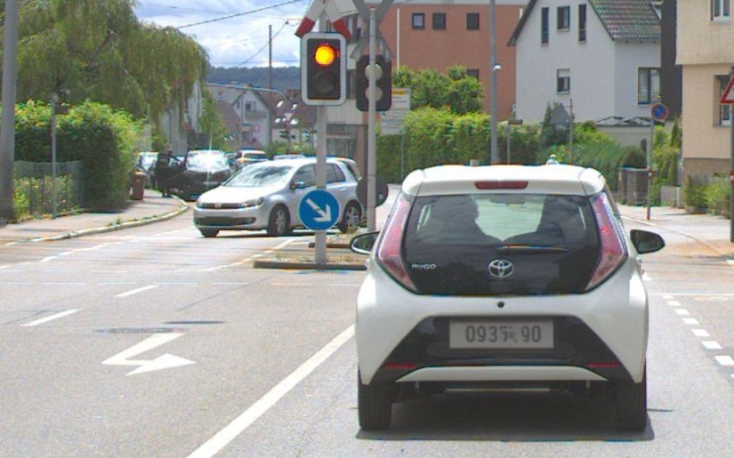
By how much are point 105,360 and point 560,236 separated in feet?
24.3

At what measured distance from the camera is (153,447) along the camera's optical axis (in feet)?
52.2

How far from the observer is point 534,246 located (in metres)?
16.3

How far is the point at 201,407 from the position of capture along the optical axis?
18.5 meters

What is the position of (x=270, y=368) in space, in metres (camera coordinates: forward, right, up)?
(21.87, -0.68, -0.99)

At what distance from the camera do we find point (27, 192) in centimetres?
6580

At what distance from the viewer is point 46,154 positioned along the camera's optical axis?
80234 mm

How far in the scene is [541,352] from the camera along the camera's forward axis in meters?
16.2

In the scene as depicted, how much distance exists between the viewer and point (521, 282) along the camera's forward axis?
16165 mm

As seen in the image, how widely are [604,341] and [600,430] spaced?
101 cm

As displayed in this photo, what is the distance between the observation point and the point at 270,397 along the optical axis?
19.2 m

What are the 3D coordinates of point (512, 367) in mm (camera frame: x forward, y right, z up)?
(15976, 763, -723)

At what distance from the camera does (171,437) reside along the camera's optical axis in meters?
16.5

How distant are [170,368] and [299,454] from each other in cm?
647

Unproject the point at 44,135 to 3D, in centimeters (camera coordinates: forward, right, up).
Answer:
(8014, -838, 241)
